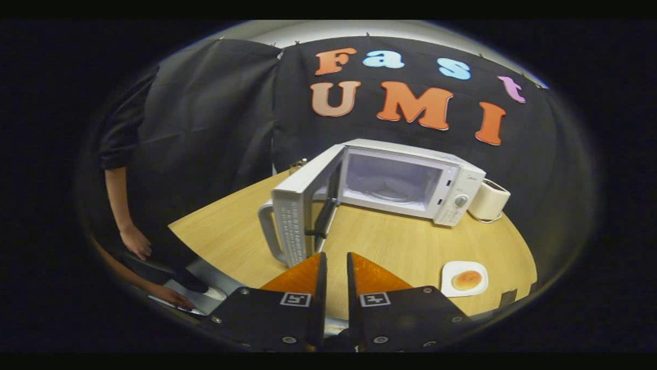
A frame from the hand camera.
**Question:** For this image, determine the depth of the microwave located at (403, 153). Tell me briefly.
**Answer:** 421mm from the camera.

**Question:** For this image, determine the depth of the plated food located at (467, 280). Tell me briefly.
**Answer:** 227mm from the camera.

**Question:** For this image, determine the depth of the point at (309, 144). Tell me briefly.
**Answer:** 1096mm from the camera.

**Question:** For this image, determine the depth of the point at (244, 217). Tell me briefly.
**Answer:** 469mm from the camera.

